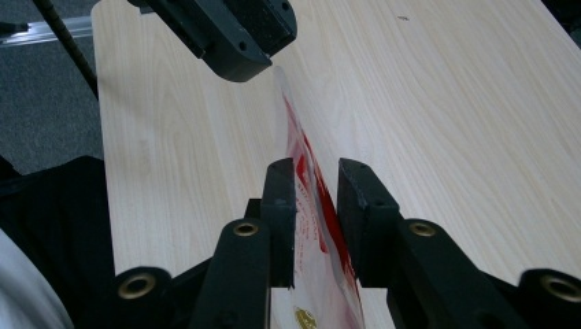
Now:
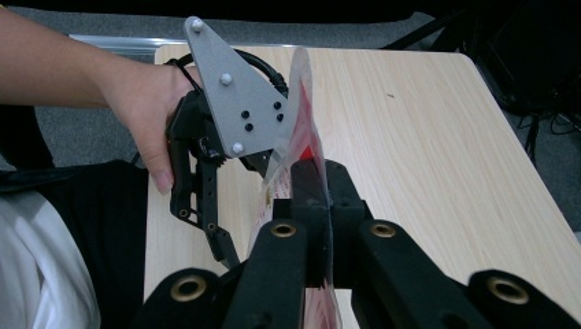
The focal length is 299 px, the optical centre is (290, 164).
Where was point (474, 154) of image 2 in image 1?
[523, 75]
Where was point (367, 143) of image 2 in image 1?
[382, 83]
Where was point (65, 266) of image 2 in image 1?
[23, 302]
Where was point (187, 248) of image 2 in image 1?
[167, 259]
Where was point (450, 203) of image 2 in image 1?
[500, 144]
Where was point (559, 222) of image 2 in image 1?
out of view
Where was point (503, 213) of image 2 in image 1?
[572, 145]
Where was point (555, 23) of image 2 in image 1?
out of view
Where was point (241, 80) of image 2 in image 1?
moved
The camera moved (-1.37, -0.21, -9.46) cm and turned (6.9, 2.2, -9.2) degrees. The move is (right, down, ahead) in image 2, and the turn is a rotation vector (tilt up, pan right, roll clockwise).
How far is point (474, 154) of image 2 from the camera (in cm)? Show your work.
In image 1: (523, 75)
Lens distortion: small
Without the rotation = (523, 75) rotated by (-6.9, -2.2, 9.2) degrees = (508, 150)
Parallax in x = 508 - 474 = 34 px
Pixels from centre = 508 - 290 = 218 px
Depth = (focal length * move right - pixels from centre * move ahead) / parallax = (299 * (-1.37) - 218 * (-9.46)) / 34 = (-409.63 - (-2062.28)) / 34 = 1652.65 / 34 = 48.6 cm
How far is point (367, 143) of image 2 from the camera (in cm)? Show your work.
In image 1: (382, 83)
Lens distortion: small
Without the rotation = (382, 83) rotated by (-6.9, -2.2, 9.2) degrees = (376, 135)
Parallax in x = 376 - 367 = 9 px, too small to triangulate
Estimated depth: about 45.2 cm
